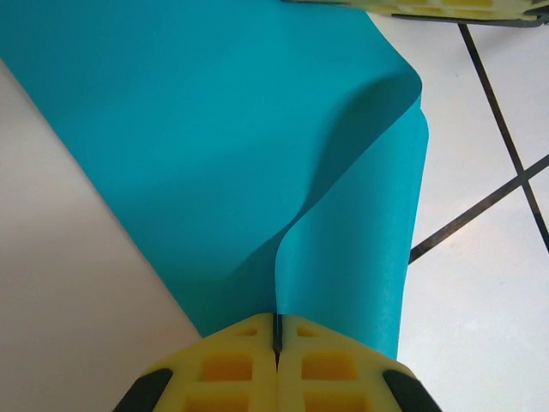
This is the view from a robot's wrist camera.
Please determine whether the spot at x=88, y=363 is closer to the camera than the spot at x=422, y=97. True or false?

true

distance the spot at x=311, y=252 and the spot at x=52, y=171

71 millimeters

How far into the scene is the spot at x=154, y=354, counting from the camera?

88 millimeters

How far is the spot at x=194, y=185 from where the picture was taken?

92 millimeters

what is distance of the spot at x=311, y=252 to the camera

99 millimeters

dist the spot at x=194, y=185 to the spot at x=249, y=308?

37 millimeters

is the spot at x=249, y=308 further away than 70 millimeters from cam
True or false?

true

